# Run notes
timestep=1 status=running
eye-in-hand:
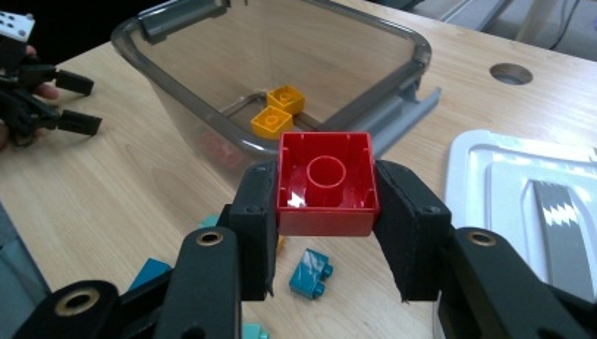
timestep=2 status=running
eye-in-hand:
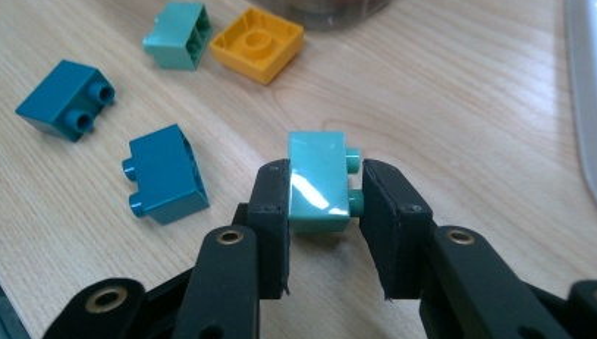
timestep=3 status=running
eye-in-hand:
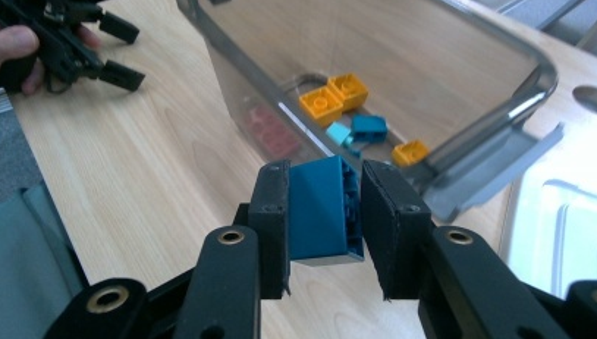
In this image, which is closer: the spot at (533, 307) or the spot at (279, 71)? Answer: the spot at (533, 307)
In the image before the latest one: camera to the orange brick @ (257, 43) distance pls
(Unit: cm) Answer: 15.2 cm
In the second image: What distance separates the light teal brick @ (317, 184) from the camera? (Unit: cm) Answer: 9.2 cm
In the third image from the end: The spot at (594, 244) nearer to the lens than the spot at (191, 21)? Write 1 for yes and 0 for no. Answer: 1
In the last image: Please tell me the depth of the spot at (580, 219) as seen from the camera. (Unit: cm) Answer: 26.3 cm
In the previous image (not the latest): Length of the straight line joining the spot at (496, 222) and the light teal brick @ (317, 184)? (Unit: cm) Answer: 7.1 cm
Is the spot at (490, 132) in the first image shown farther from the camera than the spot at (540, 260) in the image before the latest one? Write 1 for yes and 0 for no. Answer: 1
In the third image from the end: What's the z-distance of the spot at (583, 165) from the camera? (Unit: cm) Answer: 29.7 cm
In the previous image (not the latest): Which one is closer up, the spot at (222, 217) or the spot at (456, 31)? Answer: the spot at (222, 217)
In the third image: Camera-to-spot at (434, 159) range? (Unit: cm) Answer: 14.5 cm
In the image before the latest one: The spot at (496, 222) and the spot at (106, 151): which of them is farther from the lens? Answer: the spot at (106, 151)
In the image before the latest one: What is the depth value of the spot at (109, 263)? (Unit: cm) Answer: 11.4 cm
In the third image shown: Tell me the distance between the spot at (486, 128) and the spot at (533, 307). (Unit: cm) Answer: 13.0 cm
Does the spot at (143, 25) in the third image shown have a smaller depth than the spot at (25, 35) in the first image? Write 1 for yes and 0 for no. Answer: 0
